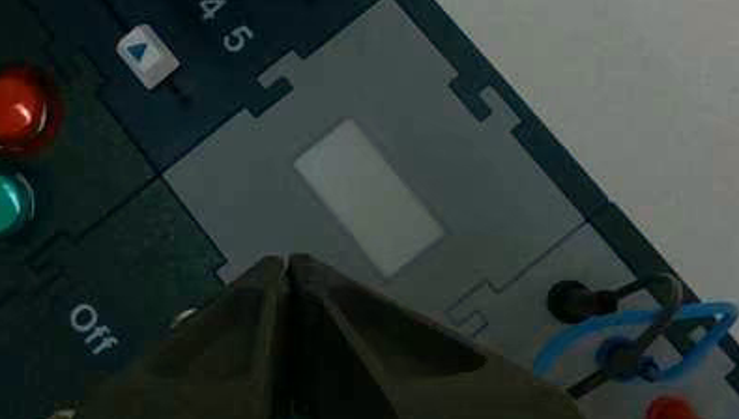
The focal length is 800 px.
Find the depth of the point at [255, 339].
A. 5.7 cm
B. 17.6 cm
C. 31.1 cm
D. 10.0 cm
D. 10.0 cm
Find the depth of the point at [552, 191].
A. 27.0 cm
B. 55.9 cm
A. 27.0 cm
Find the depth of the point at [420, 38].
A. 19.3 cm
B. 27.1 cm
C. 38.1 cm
B. 27.1 cm
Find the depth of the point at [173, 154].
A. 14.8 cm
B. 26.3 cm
B. 26.3 cm
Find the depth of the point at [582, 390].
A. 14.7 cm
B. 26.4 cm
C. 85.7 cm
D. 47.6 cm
B. 26.4 cm
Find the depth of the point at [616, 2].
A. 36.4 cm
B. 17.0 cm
A. 36.4 cm
